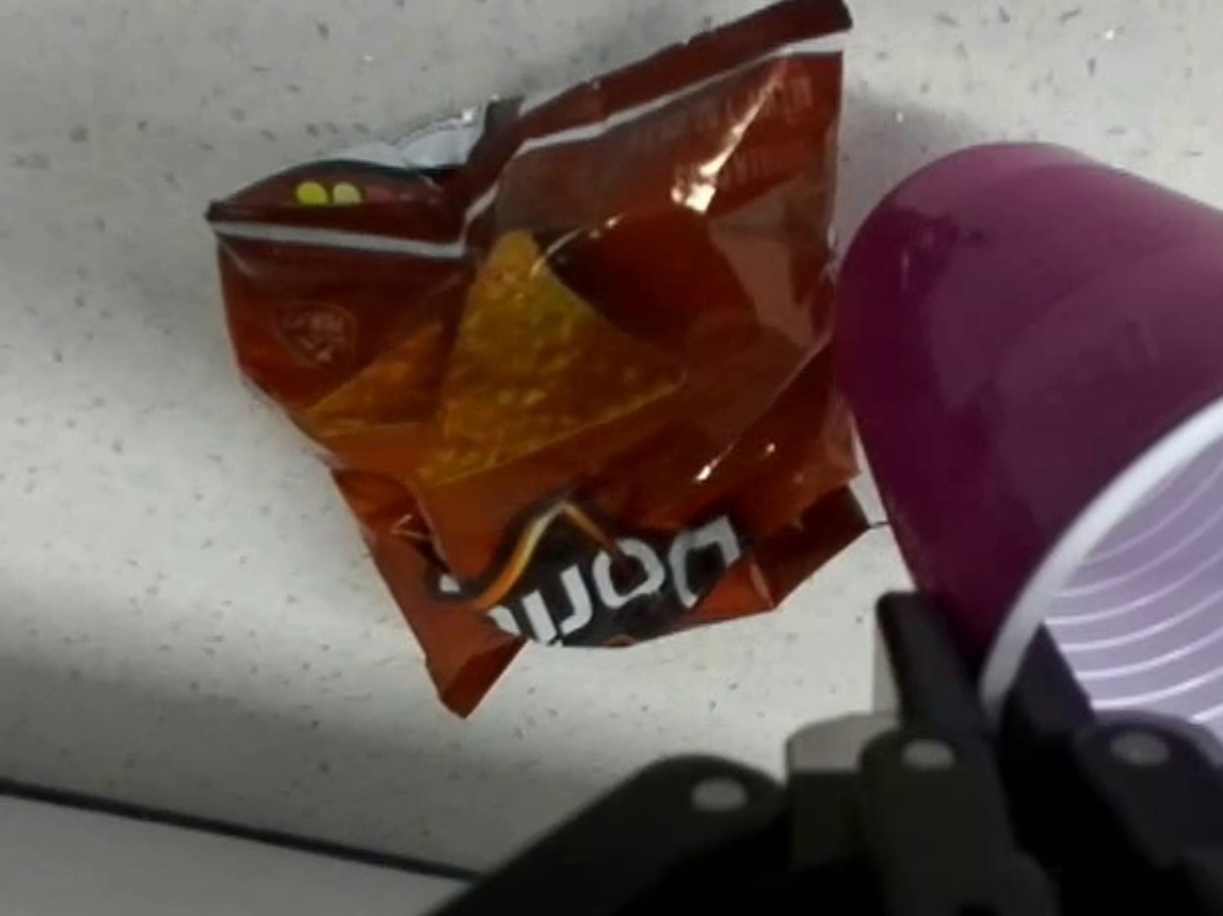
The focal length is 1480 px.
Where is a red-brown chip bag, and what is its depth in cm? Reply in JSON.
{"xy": [525, 283], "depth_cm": 23.7}
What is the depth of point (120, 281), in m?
0.31
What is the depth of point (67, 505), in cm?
34.7
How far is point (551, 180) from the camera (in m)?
0.24
